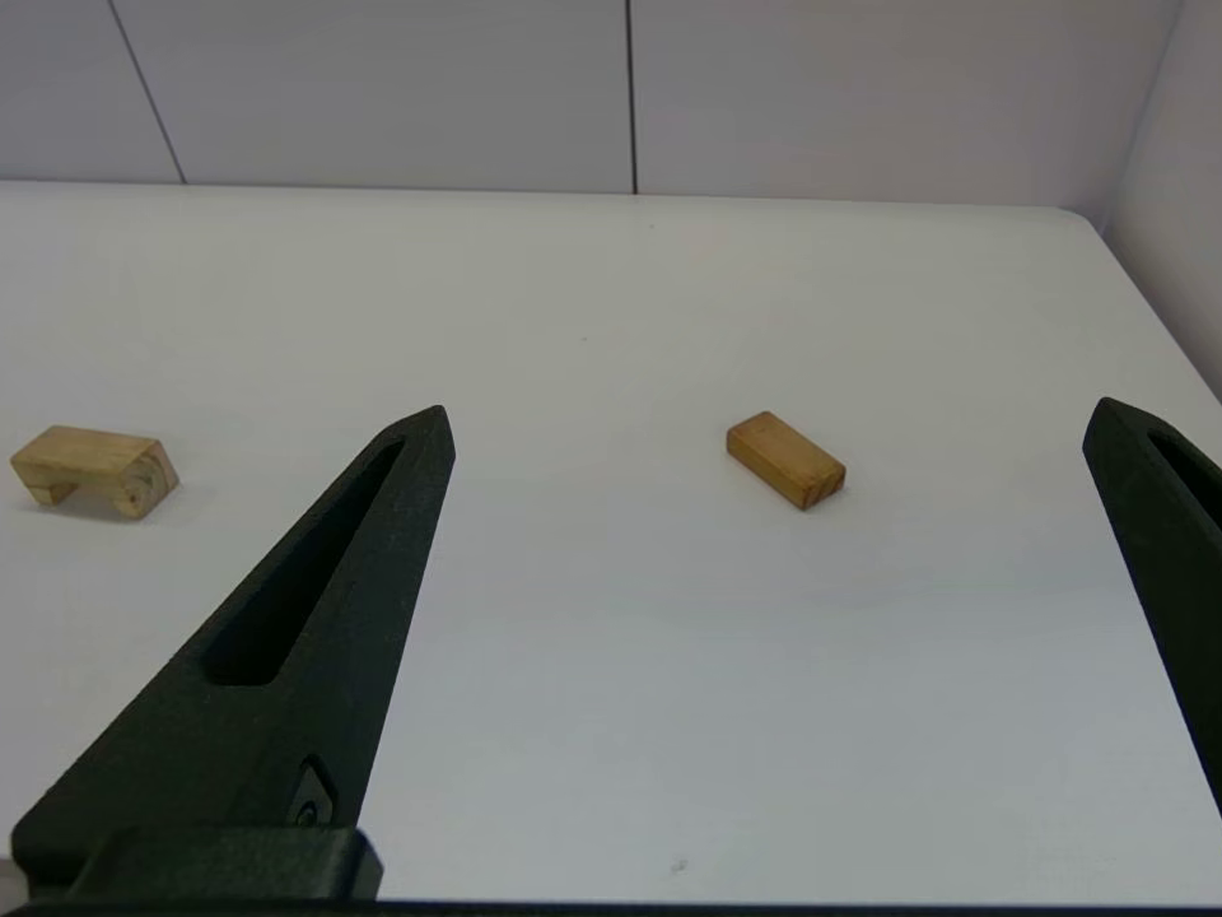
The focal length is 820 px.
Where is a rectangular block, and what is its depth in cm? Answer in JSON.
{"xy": [786, 461], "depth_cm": 43.2}
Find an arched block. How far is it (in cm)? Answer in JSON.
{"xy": [94, 470], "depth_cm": 41.1}
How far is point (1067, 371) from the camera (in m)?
0.530
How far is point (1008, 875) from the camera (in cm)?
29.4
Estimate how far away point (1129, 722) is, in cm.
34.0
